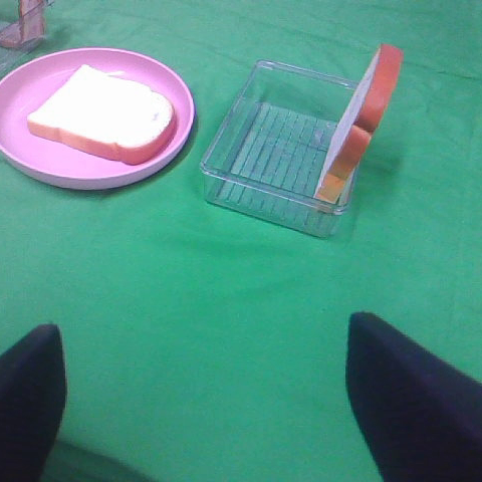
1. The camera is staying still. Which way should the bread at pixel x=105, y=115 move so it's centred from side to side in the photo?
right
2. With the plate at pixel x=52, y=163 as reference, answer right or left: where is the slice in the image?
right
